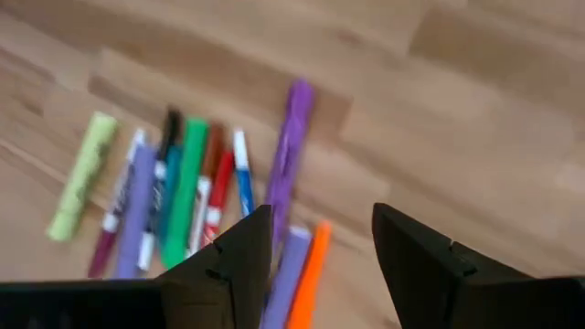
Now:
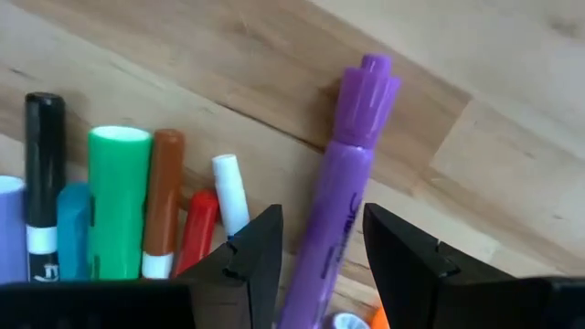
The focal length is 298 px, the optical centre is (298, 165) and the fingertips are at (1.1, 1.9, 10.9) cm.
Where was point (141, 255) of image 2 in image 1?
[197, 177]
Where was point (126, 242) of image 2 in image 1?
[191, 173]
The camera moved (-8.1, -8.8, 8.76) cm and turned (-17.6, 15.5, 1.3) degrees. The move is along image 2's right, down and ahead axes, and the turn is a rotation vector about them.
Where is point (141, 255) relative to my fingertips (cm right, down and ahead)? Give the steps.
In image 1: (197, 177)
Lens distortion: small
With the camera's turn undone = (197, 177) rotated by (17.6, -15.5, -1.3) degrees = (88, 81)
Shift in y = 81 - 255 = -174 px
Pixels from centre = 81 - 165 = -84 px
Depth = (focal length * move down - pixels from centre * move ahead) / shift = (298 * (-8.8) - (-84) * 8.76) / (-174) = (-2622.4 - (-735.84)) / (-174) = -1886.56 / (-174) = 10.8 cm
Right of the camera = (x - centre x) * depth / focal length = (141 - 298) * 10.8 / 298 = -5.7 cm
Down from the camera = (y - centre y) * depth / focal length = (255 - 165) * 10.8 / 298 = 3.3 cm
From the fingertips = (right, down, depth) - fingertips = (-5.7, 3.3, 10.8) - (1.1, 1.9, 10.9) = (-6.8, 1.4, -0.1) cm
Between the fingers? no
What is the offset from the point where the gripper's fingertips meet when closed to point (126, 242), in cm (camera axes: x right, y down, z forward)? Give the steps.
In image 1: (191, 173)
Lens distortion: small
With the camera's turn undone = (191, 173) rotated by (17.6, -15.5, -1.3) degrees = (79, 76)
Shift in y = 76 - 242 = -166 px
Pixels from centre = 76 - 165 = -89 px
Depth = (focal length * move down - pixels from centre * move ahead) / shift = (298 * (-8.8) - (-89) * 8.76) / (-166) = (-2622.4 - (-779.64)) / (-166) = -1842.76 / (-166) = 11.1 cm
Right of the camera = (x - centre x) * depth / focal length = (126 - 298) * 11.1 / 298 = -6.4 cm
Down from the camera = (y - centre y) * depth / focal length = (242 - 165) * 11.1 / 298 = 2.9 cm
From the fingertips = (right, down, depth) - fingertips = (-6.4, 2.9, 11.1) - (1.1, 1.9, 10.9) = (-7.5, 1.0, 0.2) cm
Between the fingers? no
